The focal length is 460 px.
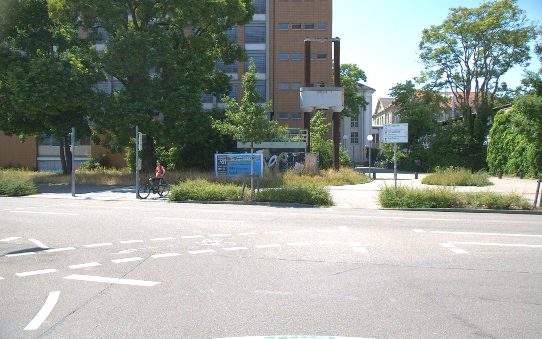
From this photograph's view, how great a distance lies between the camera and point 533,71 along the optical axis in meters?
17.8

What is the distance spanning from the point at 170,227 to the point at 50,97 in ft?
67.4

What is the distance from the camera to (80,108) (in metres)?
31.1

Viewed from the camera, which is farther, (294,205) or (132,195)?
(132,195)

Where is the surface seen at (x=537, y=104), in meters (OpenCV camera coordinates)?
(9.97, -2.26, 17.31)

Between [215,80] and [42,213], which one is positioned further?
[215,80]

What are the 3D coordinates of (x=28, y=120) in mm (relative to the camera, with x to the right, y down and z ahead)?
(-19451, -3468, 35905)

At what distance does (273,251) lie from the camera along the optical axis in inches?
349

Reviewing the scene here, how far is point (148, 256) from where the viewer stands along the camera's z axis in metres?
8.20

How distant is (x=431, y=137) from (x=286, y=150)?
26.9 meters

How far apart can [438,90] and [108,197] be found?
3922 cm

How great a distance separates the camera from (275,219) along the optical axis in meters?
14.4

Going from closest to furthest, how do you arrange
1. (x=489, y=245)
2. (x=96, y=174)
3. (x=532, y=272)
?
(x=532, y=272)
(x=489, y=245)
(x=96, y=174)

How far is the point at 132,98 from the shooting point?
32377 millimetres

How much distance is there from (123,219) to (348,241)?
7.76 metres

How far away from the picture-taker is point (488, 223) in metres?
13.7

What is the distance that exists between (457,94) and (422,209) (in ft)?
118

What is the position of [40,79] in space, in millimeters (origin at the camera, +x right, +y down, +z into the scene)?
(-14609, -5183, 28391)

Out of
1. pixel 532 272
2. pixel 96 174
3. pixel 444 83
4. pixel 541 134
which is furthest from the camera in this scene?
pixel 444 83

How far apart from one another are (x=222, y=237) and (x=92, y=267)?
3.67m

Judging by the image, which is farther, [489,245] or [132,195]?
[132,195]

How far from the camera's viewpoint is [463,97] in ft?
163

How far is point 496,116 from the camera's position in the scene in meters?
40.3
